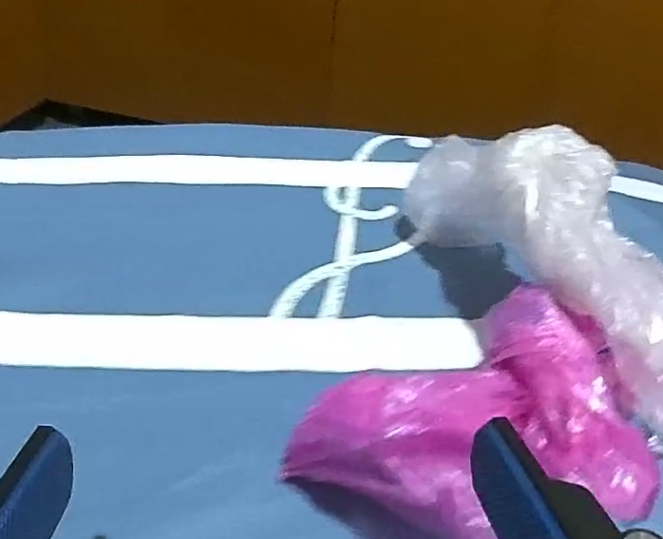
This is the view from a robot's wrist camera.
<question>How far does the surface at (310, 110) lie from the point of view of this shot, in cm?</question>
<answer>115.3 cm</answer>
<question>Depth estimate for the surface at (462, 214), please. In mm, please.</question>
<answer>248 mm</answer>
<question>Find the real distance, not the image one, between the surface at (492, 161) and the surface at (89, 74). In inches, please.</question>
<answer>51.2 in</answer>
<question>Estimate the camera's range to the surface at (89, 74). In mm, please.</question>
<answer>1265 mm</answer>
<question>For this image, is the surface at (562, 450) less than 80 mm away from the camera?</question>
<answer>Nope</answer>
